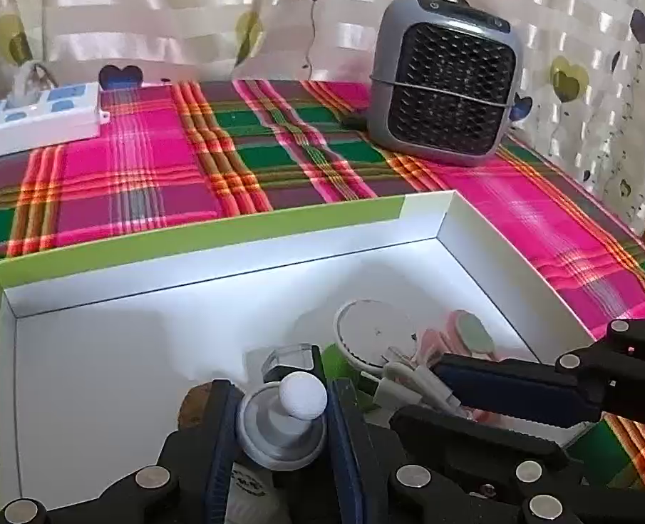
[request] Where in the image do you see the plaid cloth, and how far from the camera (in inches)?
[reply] (139, 167), 11.2 inches
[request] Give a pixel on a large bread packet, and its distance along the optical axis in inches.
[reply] I don't see any large bread packet in this image.
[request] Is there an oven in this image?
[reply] nope
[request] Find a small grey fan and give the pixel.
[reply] (445, 82)
